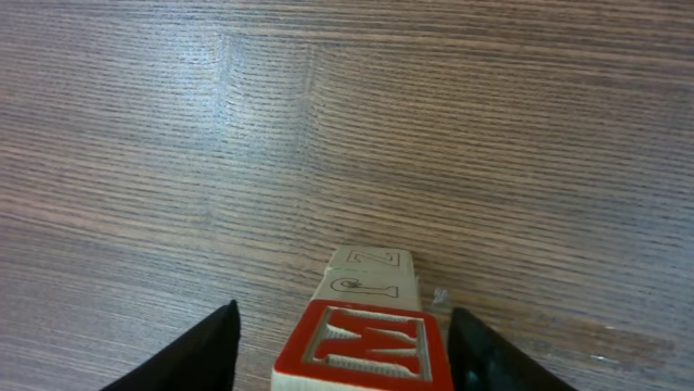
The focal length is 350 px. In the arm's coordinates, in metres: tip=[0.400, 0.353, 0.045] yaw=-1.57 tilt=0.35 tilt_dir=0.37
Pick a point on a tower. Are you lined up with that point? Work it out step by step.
Tower: at (363, 310)
Where the gripper would land: (361, 262)
Error right in the image: about 0.007 m
Error up in the image: about 0.009 m (measured in the arm's xy plane; from this camera angle, the point appears below the landing spot)
Image right, in the arm's axes = (cos(yaw), sin(yaw)) = (cos(-1.57), sin(-1.57)) = (0.001, -1.000)
Image up, in the arm's axes = (-sin(yaw), cos(yaw)) = (1.000, 0.001)
Move = error right * image right + error up * image up = 0.007 * (0.001, -1.000) + 0.009 * (1.000, 0.001) = (0.009, -0.007) m
Goal = tip + move = (0.400, 0.353) + (0.009, -0.007) = (0.409, 0.346) m
Distance to move = sqrt(0.009^2 + (-0.007)^2) = 0.011 m
Lined up (within 0.02 m)? 0.011 < 0.02, so yes
